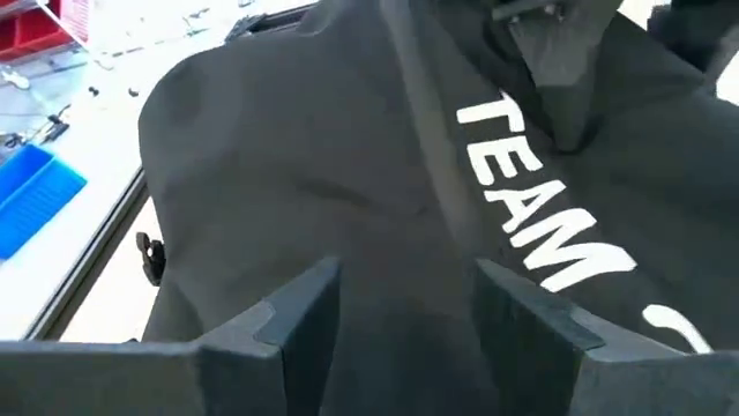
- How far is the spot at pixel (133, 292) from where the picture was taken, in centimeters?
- 36.8 centimeters
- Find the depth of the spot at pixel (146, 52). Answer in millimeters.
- 2896 millimeters
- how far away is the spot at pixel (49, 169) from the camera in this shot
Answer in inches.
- 76.0 inches
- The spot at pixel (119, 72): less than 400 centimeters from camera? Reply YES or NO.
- YES
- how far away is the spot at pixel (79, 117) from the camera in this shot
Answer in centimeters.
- 263.0 centimeters
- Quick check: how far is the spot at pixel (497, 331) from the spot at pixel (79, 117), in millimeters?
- 3383 millimeters
